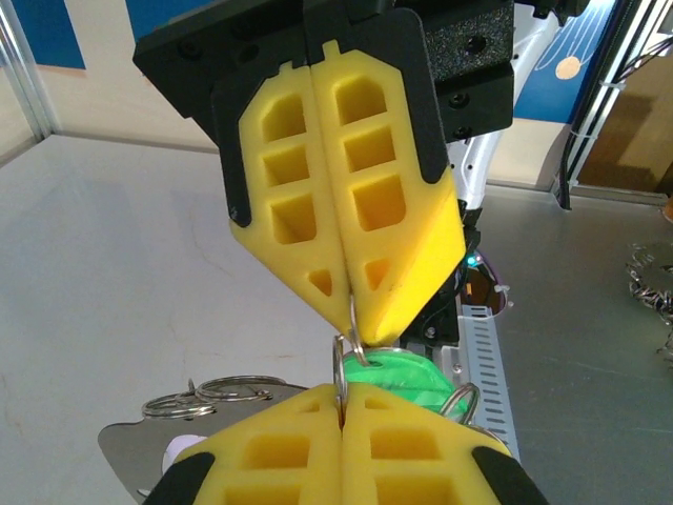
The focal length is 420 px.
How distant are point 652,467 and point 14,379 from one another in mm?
643

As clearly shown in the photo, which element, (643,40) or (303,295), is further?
(643,40)

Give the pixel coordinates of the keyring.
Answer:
(339,365)

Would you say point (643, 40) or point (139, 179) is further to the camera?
point (139, 179)

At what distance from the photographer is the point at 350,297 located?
3.40 inches

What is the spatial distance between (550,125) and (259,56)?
2.409ft

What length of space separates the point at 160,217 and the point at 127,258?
0.098m

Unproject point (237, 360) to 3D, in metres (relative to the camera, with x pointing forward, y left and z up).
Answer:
(0.458, 0.111, -0.120)

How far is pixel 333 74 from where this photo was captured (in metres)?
0.091

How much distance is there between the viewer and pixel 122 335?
0.476 metres

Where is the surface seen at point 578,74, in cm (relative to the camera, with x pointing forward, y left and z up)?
(64.7, -38.2, 28.1)

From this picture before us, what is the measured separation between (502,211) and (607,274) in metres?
0.185

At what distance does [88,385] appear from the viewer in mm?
425

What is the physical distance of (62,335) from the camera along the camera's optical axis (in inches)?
18.50

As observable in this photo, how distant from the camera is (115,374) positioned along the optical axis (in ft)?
1.433

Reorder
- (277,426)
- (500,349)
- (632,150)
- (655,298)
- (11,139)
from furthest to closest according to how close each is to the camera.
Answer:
(632,150) > (11,139) > (655,298) > (500,349) > (277,426)

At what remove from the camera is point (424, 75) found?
8.5 centimetres

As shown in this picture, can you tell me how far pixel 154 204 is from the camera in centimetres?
67.1
